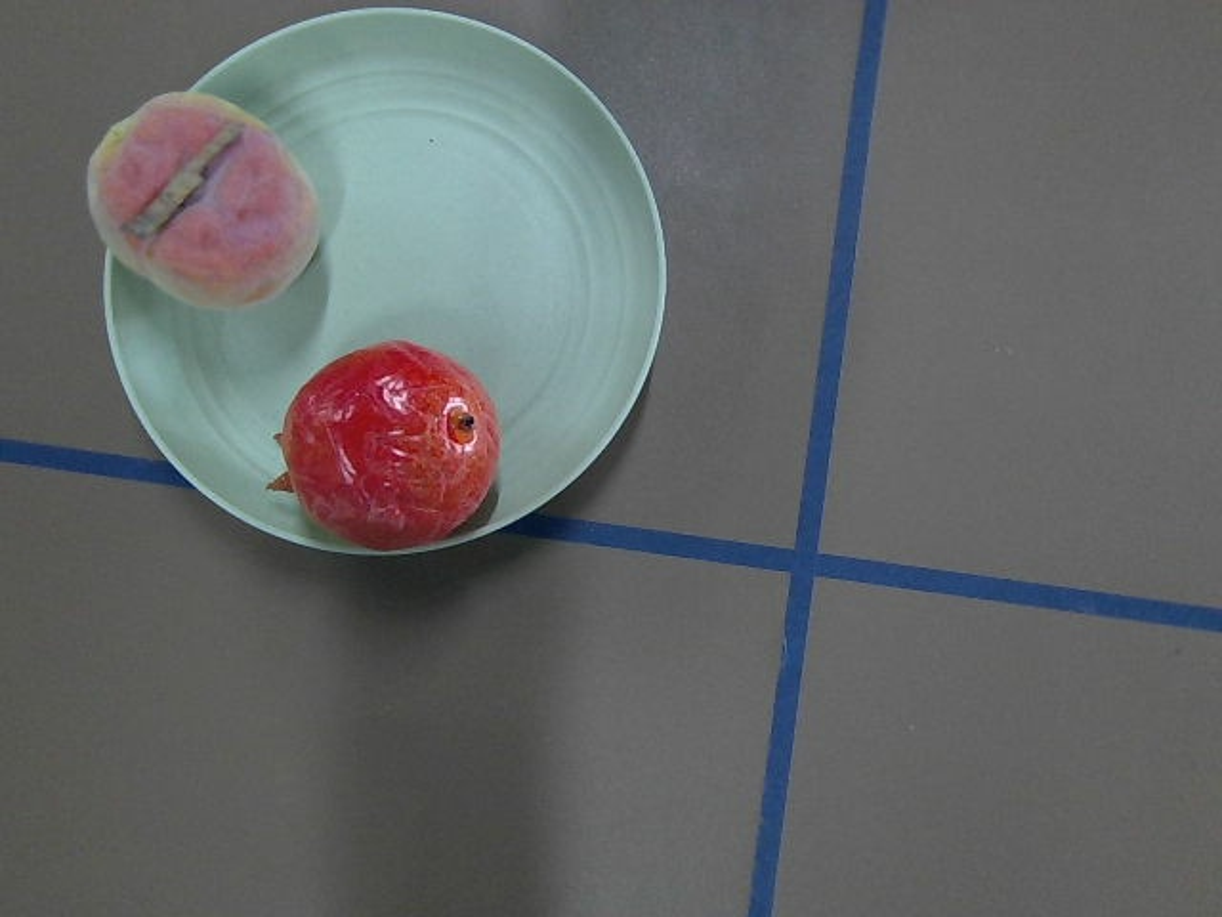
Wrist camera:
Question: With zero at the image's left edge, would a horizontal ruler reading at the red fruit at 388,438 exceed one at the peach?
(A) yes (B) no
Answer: A

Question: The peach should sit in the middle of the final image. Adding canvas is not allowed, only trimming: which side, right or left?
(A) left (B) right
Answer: B

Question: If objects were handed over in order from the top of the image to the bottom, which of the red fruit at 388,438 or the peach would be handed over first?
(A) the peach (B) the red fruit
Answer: A

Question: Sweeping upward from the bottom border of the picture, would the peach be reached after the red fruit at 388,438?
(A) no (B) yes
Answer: B

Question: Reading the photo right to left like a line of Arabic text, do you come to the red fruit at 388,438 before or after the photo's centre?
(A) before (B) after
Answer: B

